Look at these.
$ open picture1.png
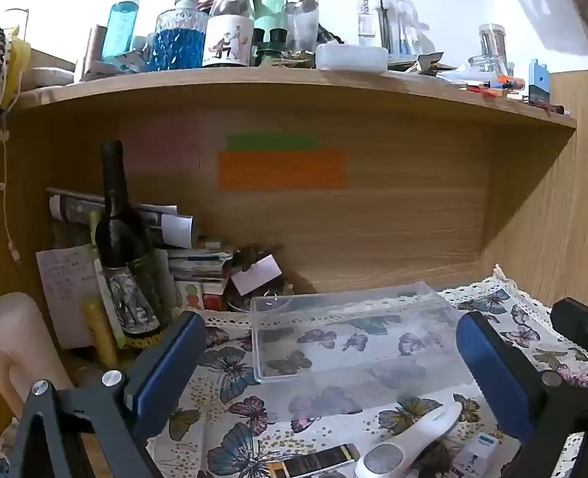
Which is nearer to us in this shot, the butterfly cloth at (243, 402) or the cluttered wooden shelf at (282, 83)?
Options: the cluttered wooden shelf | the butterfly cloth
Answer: the cluttered wooden shelf
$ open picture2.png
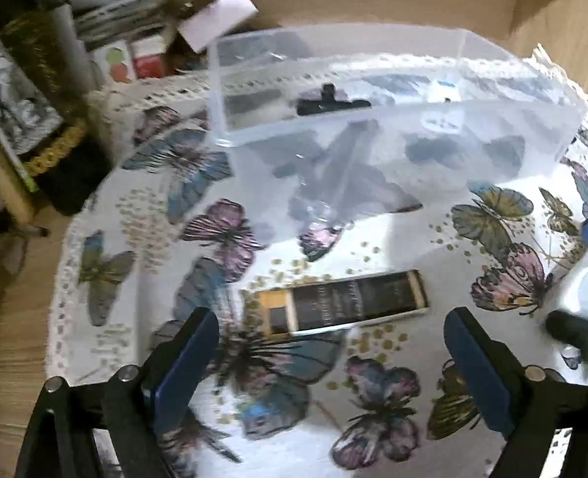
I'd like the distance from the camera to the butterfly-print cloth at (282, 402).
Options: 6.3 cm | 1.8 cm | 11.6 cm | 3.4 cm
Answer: 11.6 cm
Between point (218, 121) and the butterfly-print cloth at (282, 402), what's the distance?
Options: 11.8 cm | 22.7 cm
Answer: 11.8 cm
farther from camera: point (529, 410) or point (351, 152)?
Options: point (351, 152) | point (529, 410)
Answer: point (351, 152)
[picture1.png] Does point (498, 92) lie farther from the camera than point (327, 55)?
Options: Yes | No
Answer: Yes
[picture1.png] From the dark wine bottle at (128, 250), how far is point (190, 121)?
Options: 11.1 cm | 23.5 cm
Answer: 23.5 cm
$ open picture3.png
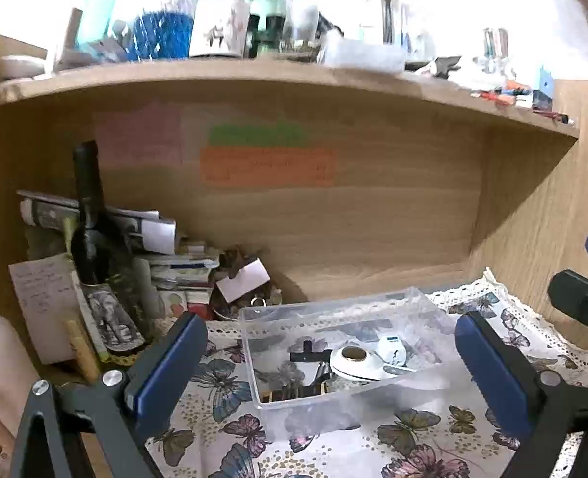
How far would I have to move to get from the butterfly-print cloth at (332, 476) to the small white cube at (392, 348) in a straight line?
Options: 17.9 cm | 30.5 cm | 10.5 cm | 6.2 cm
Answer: 17.9 cm
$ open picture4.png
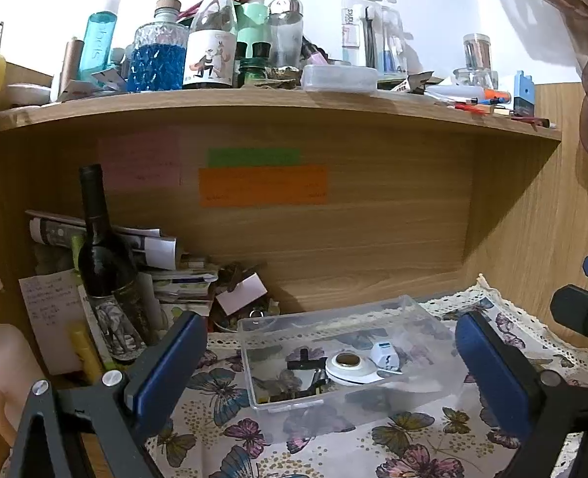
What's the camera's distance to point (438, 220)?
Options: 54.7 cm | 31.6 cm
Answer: 54.7 cm
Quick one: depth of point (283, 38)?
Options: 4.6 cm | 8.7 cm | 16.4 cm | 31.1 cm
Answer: 31.1 cm
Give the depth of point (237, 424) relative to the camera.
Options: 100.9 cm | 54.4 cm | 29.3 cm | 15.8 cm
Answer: 29.3 cm
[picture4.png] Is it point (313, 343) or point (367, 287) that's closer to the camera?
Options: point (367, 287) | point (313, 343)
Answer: point (313, 343)
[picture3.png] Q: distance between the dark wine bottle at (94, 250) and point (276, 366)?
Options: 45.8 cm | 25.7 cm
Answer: 25.7 cm
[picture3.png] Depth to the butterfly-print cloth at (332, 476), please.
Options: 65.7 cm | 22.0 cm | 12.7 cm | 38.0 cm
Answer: 22.0 cm
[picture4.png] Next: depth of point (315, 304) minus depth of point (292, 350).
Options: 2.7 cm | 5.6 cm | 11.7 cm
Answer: 11.7 cm
